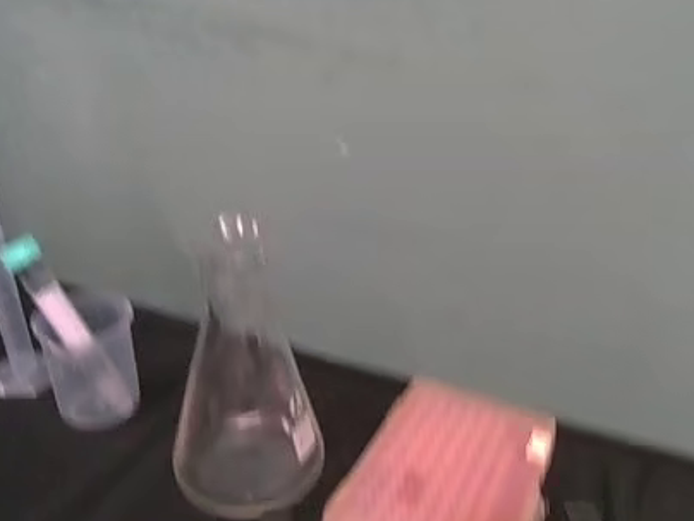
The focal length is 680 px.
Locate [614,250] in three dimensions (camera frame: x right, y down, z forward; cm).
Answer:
(19.7, -0.8, 48.8)

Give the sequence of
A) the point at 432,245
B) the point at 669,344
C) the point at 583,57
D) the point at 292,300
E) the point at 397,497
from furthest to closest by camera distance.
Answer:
the point at 292,300 > the point at 432,245 > the point at 669,344 > the point at 583,57 > the point at 397,497

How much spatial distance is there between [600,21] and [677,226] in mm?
149

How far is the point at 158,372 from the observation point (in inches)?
24.94

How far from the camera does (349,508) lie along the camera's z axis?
385 millimetres

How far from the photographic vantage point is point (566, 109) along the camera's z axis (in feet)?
1.52

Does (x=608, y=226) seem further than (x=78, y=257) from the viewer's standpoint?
No

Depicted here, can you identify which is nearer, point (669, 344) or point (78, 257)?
point (669, 344)

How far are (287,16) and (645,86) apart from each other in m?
0.27

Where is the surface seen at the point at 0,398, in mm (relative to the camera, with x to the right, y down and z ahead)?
(-296, 118, 590)

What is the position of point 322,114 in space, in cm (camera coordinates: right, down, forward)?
(-1.9, -11.9, 56.1)

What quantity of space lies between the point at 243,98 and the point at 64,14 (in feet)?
0.67

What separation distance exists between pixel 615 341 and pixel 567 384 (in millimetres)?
60

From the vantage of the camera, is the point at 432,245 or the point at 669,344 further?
the point at 432,245

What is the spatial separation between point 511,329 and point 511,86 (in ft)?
0.65

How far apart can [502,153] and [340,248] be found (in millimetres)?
174

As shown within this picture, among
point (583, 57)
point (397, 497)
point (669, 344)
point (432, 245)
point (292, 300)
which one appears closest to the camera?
point (397, 497)

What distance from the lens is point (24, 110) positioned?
2.404ft

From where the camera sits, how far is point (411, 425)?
1.495 ft

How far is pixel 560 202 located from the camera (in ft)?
1.62

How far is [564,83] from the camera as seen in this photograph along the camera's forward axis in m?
0.46

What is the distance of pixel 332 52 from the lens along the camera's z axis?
53.4 cm

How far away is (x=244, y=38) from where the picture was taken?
568 millimetres
